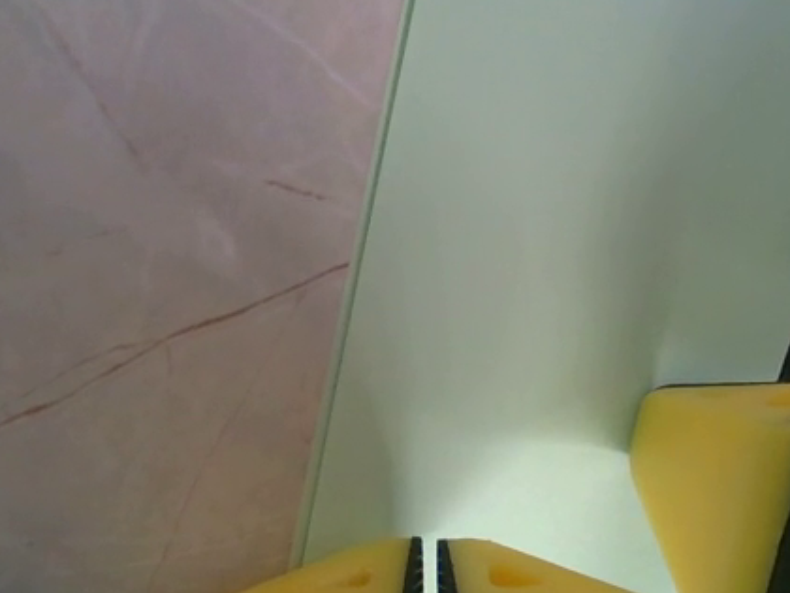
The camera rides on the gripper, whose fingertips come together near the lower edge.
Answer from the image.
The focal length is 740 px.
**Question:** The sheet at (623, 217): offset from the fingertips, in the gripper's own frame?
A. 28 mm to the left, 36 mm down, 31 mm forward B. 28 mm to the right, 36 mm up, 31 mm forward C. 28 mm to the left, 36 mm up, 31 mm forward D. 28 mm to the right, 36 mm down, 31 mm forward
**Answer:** B

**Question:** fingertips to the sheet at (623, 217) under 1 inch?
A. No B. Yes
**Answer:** A

